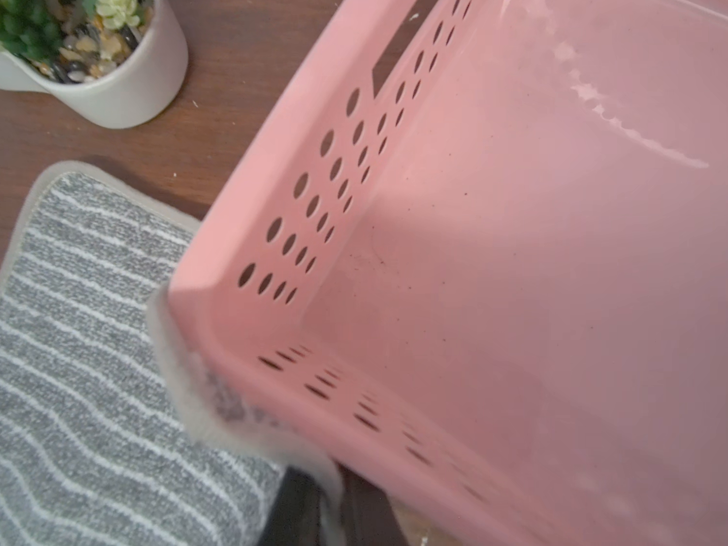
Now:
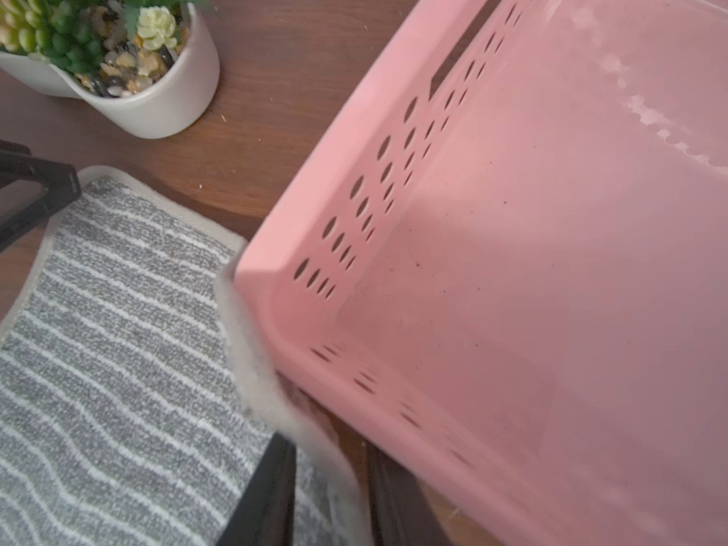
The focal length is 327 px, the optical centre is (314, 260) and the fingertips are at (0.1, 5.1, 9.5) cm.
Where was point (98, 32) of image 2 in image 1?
[55, 16]
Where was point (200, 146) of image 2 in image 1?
[172, 134]
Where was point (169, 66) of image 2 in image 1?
[134, 48]
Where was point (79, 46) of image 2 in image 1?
[34, 28]
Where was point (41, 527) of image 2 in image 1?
[14, 545]
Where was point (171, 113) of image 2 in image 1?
[139, 99]
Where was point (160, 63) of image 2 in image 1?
[123, 45]
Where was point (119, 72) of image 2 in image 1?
[80, 56]
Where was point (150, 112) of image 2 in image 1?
[116, 99]
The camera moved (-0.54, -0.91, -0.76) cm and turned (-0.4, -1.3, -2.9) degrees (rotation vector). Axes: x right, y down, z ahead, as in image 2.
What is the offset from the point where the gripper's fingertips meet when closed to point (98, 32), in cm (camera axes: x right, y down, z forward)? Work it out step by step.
In image 1: (55, 16)
Lens distortion: small
Without the rotation = (55, 16) rotated by (0.4, 1.3, 2.9) degrees = (78, 4)
Disparity in y = 4 - 32 = -28 px
Pixels from centre = 4 - 260 = -256 px
Depth = (focal length * move down - pixels from centre * move ahead) / disparity = (327 * (-0.91) - (-256) * (-0.76)) / (-28) = (-297.57 - 194.56) / (-28) = -492.13 / (-28) = 17.6 cm
Right of the camera ~ -11.7 cm
Down from the camera ~ -11.5 cm
Offset = (right, down, depth) - fingertips = (-11.7, -11.5, 17.6) - (0.1, 5.1, 9.5) = (-11.8, -16.6, 8.1) cm
If I closed now, would that point be between the fingertips? no
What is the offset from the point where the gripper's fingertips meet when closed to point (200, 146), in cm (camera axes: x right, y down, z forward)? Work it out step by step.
In image 1: (172, 134)
Lens distortion: small
Without the rotation = (172, 134) rotated by (0.4, 1.3, 2.9) degrees = (187, 126)
Disparity in y = 126 - 146 = -20 px
Pixels from centre = 126 - 260 = -134 px
Depth = (focal length * move down - pixels from centre * move ahead) / disparity = (327 * (-0.91) - (-134) * (-0.76)) / (-20) = (-297.57 - 101.84) / (-20) = -399.41 / (-20) = 20.0 cm
Right of the camera ~ -7.0 cm
Down from the camera ~ -6.5 cm
Offset = (right, down, depth) - fingertips = (-7.0, -6.5, 20.0) - (0.1, 5.1, 9.5) = (-7.1, -11.6, 10.5) cm
If I closed now, would that point be between the fingertips? no
